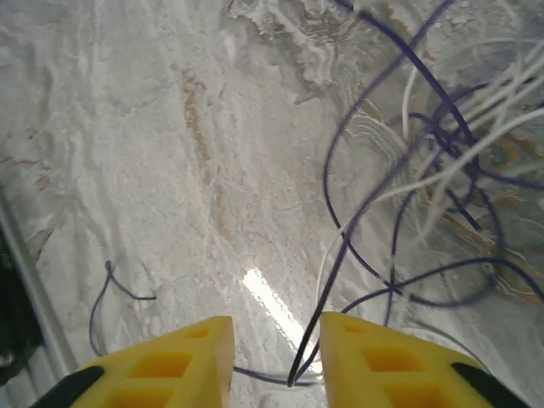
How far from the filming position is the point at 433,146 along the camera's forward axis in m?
0.15

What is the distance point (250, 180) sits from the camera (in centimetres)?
19.7

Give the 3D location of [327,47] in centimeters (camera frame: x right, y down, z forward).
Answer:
(3.0, -8.7, 18.3)

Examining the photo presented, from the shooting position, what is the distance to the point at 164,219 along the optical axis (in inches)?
8.87

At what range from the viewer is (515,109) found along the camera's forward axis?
0.14 m

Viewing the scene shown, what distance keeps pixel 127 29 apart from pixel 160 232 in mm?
172

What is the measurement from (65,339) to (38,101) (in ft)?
0.73

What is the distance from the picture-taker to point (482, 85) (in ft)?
0.48

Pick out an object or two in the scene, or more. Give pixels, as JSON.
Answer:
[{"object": "dark cable", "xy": [342, 250]}]

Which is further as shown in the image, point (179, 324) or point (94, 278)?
point (94, 278)

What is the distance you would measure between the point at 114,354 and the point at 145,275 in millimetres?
167

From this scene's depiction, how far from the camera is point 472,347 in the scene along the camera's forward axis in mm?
137

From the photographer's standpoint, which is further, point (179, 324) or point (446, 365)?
point (179, 324)

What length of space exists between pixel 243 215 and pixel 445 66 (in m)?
0.13

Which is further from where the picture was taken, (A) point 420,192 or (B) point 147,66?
(B) point 147,66

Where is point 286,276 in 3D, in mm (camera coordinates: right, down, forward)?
(7, 39, 180)

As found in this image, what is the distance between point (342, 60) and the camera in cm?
17.8

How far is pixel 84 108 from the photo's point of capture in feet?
0.93
